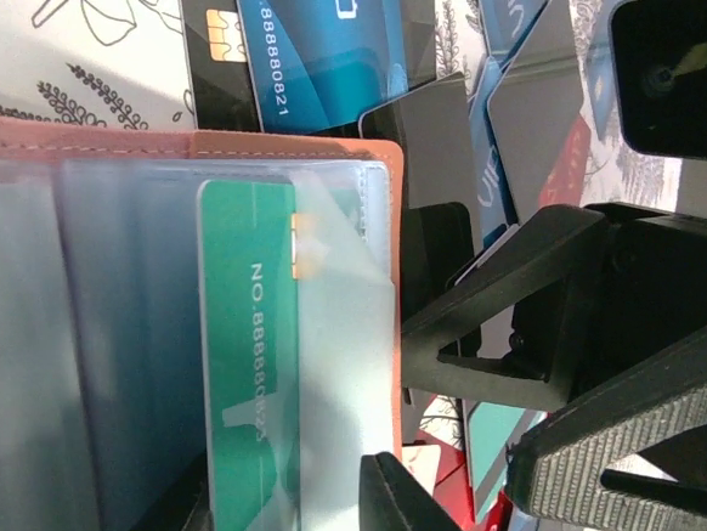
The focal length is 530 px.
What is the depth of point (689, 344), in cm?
10.0
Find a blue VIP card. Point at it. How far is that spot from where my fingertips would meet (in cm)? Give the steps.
Where the fingertips would meet: at (297, 480), depth ≈ 9.5 cm
Blue VIP card: at (495, 193), depth ≈ 18.2 cm
Forward = object depth - fingertip depth = 18.2 - 9.5 = 8.7 cm
Right of the fingertips ≈ 7.0 cm
Down from the fingertips ≈ -6.8 cm
Total distance = √(forward² + right² + down²) = √(8.7² + 7.0² + (-6.8)²) = 13.1 cm
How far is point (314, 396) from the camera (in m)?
0.095
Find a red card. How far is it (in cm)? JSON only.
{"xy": [566, 181], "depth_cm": 23.6}
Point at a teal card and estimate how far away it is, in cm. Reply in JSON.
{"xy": [248, 209], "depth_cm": 7.4}
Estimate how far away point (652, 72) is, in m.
0.135
